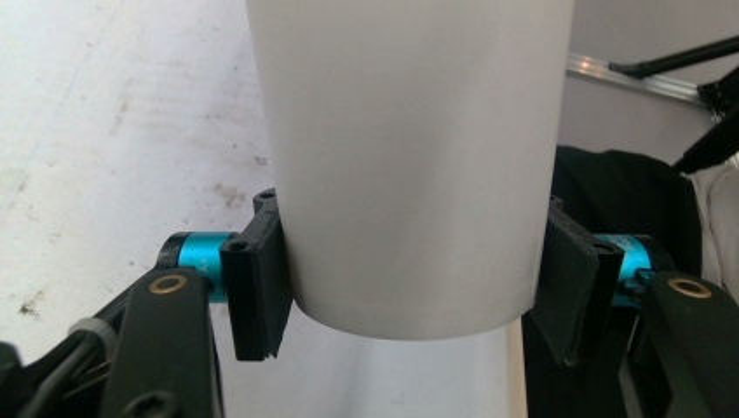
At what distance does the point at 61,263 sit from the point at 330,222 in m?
0.207

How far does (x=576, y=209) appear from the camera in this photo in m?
0.400

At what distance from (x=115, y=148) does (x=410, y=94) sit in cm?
24.3

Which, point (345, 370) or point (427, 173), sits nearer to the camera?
point (427, 173)

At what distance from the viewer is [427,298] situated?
7.2cm

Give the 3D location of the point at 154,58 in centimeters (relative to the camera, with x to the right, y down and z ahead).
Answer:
(-15.6, -11.0, 27.5)

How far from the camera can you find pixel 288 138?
2.84 inches

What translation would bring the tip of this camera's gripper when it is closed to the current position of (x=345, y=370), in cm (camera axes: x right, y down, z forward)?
(-2.2, 7.9, 8.5)

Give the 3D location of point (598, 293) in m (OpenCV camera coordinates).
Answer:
(0.043, 0.016, 0.070)

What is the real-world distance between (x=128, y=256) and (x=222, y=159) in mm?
79

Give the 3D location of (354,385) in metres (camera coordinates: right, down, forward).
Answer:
(-0.007, 0.092, 0.194)

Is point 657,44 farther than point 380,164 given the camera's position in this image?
Yes

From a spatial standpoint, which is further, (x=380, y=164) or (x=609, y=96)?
(x=609, y=96)

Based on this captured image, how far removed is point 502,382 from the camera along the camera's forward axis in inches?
8.06

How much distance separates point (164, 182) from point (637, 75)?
5.077 ft

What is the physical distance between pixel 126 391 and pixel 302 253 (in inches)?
1.54

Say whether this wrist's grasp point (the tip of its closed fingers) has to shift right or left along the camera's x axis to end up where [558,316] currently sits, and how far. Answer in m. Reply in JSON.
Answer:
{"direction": "right", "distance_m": 0.030}

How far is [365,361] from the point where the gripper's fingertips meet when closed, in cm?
11.6

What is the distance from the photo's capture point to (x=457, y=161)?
65mm

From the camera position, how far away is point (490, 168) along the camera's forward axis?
0.218 ft

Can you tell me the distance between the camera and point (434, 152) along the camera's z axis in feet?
0.211

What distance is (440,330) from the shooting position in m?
0.075

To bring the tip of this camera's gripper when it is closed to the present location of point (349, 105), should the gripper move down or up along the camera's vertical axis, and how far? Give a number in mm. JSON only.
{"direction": "up", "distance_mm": 24}

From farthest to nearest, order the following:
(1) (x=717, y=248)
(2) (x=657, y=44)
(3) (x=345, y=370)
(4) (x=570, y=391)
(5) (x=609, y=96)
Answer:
1. (2) (x=657, y=44)
2. (5) (x=609, y=96)
3. (1) (x=717, y=248)
4. (4) (x=570, y=391)
5. (3) (x=345, y=370)

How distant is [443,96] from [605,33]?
5.577 feet

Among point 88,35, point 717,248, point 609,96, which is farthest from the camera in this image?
point 609,96

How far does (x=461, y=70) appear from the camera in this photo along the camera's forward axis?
0.060 metres
